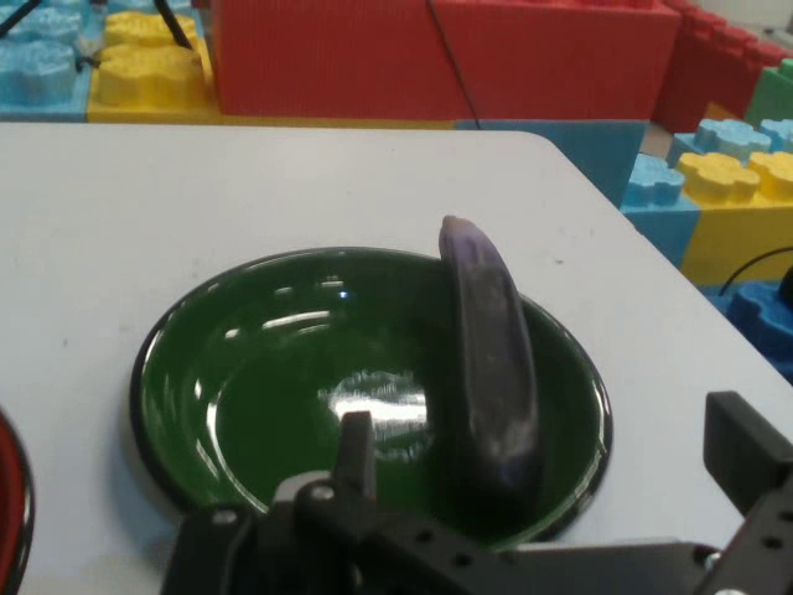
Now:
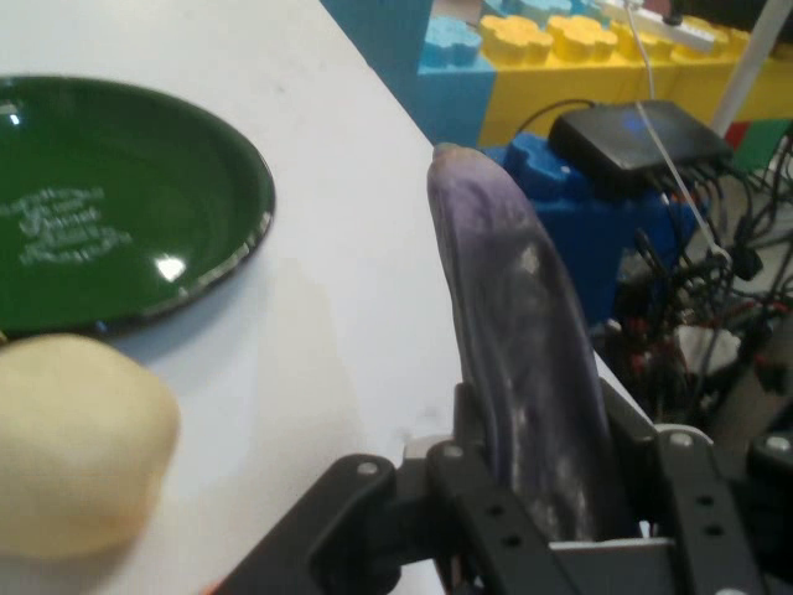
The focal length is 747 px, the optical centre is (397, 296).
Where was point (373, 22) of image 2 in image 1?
[580, 164]
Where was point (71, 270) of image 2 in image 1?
[402, 472]
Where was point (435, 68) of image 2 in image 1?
[637, 207]
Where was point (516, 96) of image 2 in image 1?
[719, 235]
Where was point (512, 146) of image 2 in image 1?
[738, 296]
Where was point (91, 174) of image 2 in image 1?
[399, 354]
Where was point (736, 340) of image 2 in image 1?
out of view
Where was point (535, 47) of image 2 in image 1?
[742, 186]
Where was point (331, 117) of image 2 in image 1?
[614, 287]
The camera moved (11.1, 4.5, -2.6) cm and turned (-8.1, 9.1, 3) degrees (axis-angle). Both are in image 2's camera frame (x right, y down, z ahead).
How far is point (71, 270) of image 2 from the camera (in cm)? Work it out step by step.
Same point in image 1: (402, 472)
Lens distortion: small
Corrected for the turn = (402, 472) rotated by (8.1, -9.1, -3) degrees = (290, 367)
Parallax in x = 290 - 71 = 219 px
Pixels from centre = 290 - 397 = -107 px
Depth = (focal length * move right - pixels from centre * move ahead) / parallax = (747 * 11.1 - (-107) * (-2.6)) / 219 = (8291.7 - 278.2) / 219 = 8013.5 / 219 = 36.6 cm
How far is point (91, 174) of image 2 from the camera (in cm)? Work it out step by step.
Same point in image 1: (399, 354)
Lens distortion: small
Corrected for the turn = (399, 354) rotated by (8.1, -9.1, -3) degrees = (280, 251)
Parallax in x = 280 - 91 = 189 px
Pixels from centre = 280 - 397 = -117 px
Depth = (focal length * move right - pixels from centre * move ahead) / parallax = (747 * 11.1 - (-117) * (-2.6)) / 189 = (8291.7 - 304.2) / 189 = 7987.5 / 189 = 42.3 cm
